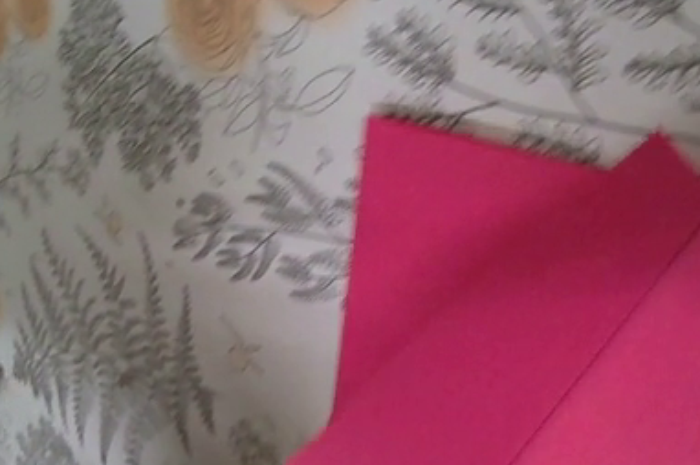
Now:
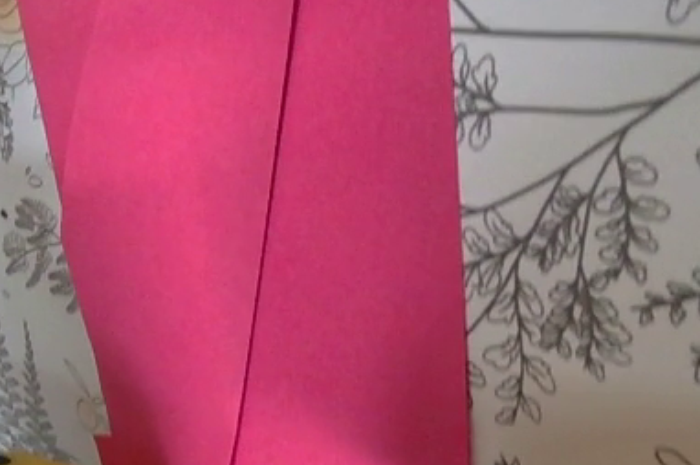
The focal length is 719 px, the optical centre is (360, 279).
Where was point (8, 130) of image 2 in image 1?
[196, 140]
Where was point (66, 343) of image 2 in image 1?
[226, 304]
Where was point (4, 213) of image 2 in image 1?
[180, 202]
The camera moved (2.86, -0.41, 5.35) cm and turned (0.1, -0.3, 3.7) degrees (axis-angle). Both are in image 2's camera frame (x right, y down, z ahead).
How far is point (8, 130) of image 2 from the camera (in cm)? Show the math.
In image 1: (196, 140)
Lens distortion: small
Corrected for the turn = (196, 140) rotated by (-0.1, 0.3, -3.7) degrees = (191, 152)
Shift in x = 191 - 8 = 183 px
Pixels from centre = 191 - 360 = -169 px
Depth = (focal length * move right - pixels from centre * move ahead) / shift = (719 * 2.86 - (-169) * 5.35) / 183 = (2056.34 - (-904.15)) / 183 = 2960.49 / 183 = 16.2 cm
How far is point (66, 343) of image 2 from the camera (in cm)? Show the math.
In image 1: (226, 304)
Lens distortion: small
Corrected for the turn = (226, 304) rotated by (-0.1, 0.3, -3.7) degrees = (232, 314)
Shift in x = 232 - 66 = 166 px
Pixels from centre = 232 - 360 = -128 px
Depth = (focal length * move right - pixels from centre * move ahead) / shift = (719 * 2.86 - (-128) * 5.35) / 166 = (2056.34 - (-684.8)) / 166 = 2741.14 / 166 = 16.5 cm
